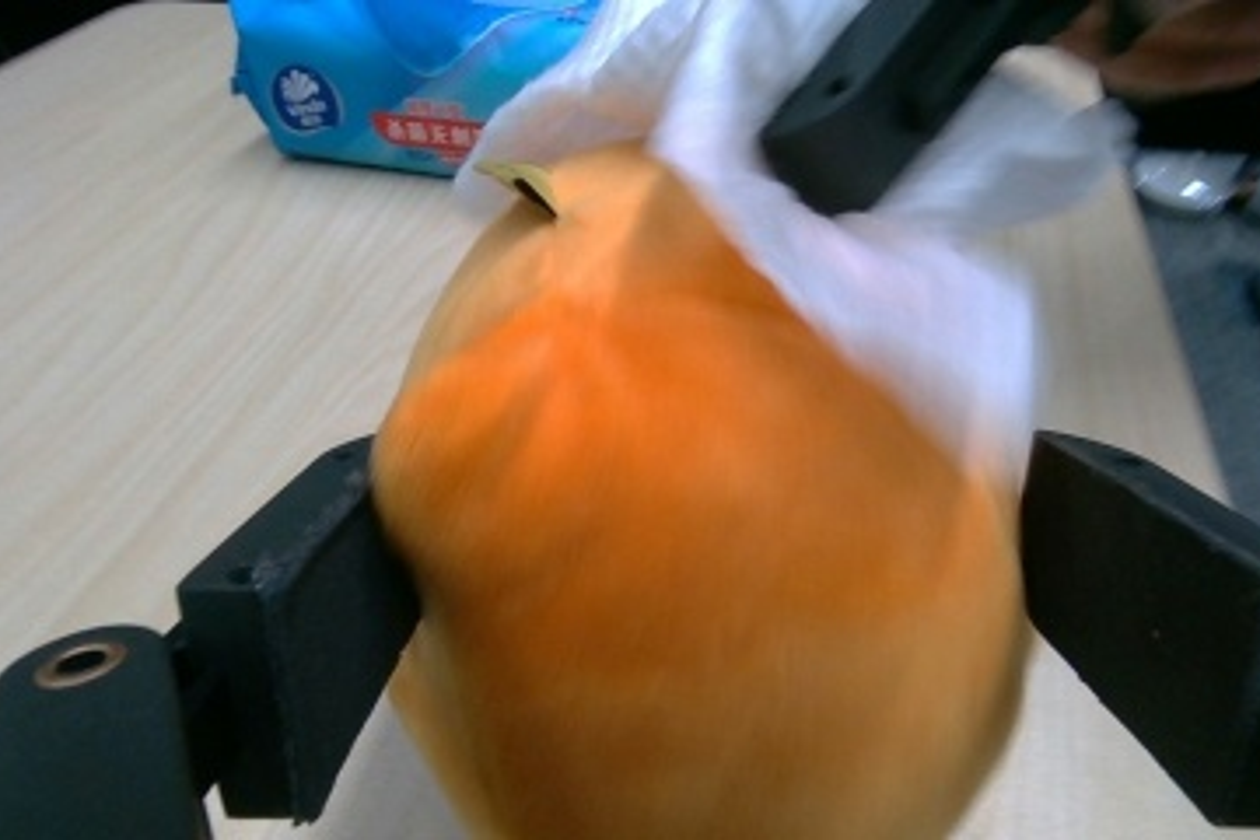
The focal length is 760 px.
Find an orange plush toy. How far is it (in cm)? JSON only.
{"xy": [719, 645], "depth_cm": 7.2}
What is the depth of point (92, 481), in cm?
22.3
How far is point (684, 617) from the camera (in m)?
0.072
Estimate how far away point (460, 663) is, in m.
0.078
